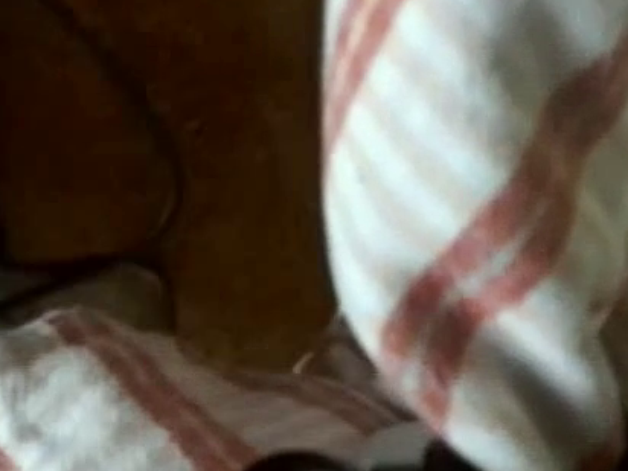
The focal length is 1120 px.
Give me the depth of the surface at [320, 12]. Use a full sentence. The surface at [320, 12] is at a depth of 21.0 cm.
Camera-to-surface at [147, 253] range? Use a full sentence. The surface at [147, 253] is at a depth of 23.7 cm.
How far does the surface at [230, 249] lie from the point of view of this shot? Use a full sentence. In this image, the depth of the surface at [230, 249] is roughly 24.1 cm.
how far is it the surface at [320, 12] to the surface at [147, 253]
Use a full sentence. The Euclidean distance from the surface at [320, 12] to the surface at [147, 253] measures 6.4 cm.
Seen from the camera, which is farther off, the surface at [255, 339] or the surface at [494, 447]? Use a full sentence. For the surface at [255, 339] versus the surface at [494, 447], the deeper object is the surface at [255, 339].
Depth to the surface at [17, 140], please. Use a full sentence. Relative to the camera, the surface at [17, 140] sits at a depth of 21.2 cm.
